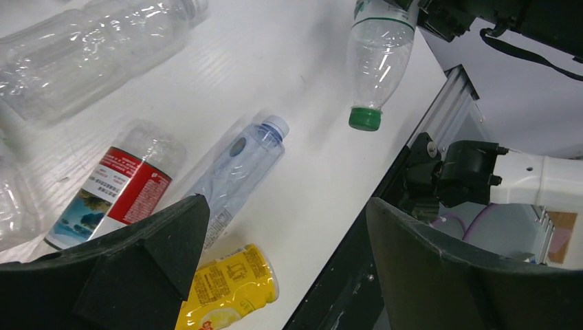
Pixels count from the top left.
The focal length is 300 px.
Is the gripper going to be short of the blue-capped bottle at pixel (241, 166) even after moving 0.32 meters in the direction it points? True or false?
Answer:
false
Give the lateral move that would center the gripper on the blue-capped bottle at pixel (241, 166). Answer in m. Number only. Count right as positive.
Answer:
-0.063
